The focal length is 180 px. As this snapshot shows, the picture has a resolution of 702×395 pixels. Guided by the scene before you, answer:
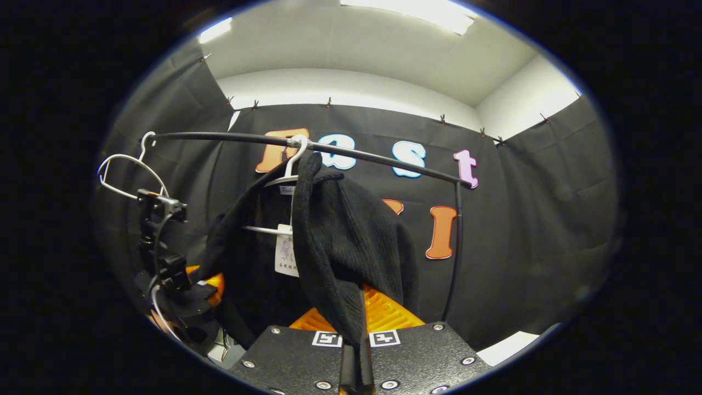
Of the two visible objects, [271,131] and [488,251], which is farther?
[271,131]

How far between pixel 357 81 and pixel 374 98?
0.378 m

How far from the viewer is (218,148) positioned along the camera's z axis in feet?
2.563

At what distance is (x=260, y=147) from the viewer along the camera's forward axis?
0.894 metres

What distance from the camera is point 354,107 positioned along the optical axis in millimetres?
1019

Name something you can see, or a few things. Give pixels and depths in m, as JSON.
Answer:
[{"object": "rail", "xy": [373, 156], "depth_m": 0.335}]

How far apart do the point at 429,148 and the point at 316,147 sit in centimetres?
84.8

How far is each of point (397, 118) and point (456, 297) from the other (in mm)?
1274

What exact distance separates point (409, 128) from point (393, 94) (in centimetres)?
98.1

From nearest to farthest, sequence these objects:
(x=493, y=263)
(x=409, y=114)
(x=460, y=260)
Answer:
1. (x=460, y=260)
2. (x=493, y=263)
3. (x=409, y=114)

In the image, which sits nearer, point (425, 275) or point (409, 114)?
point (425, 275)

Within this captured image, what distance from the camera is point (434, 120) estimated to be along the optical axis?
1.002m

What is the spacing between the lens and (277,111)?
3.245 feet

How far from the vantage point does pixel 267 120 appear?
964 millimetres

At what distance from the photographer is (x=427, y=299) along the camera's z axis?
2.298 ft

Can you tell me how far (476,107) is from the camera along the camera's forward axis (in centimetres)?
171.3

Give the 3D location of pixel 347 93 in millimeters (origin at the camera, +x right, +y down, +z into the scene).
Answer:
(-49, -1248, 1466)

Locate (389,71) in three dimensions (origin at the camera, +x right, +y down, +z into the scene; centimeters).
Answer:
(45.9, -184.7, 156.5)
